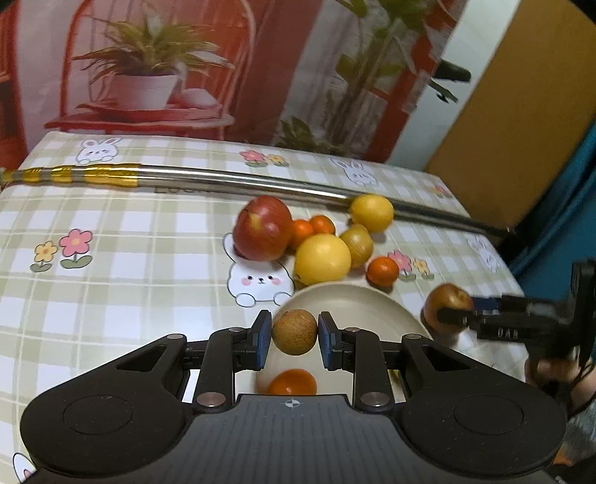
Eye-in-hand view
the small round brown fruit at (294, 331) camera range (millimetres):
139
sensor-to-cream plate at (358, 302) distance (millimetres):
283
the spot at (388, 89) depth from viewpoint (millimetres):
622
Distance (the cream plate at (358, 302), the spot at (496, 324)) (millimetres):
146
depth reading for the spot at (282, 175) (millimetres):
420
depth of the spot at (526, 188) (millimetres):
514
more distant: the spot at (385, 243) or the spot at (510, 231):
spot at (510, 231)
